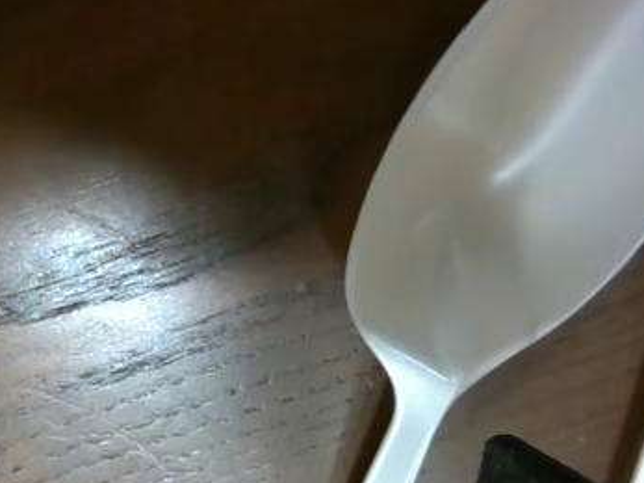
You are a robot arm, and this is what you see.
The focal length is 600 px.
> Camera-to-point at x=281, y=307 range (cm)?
8.8 cm.
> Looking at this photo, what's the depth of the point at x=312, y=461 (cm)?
10.7 cm.
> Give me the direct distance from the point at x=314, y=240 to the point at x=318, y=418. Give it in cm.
3.5 cm.
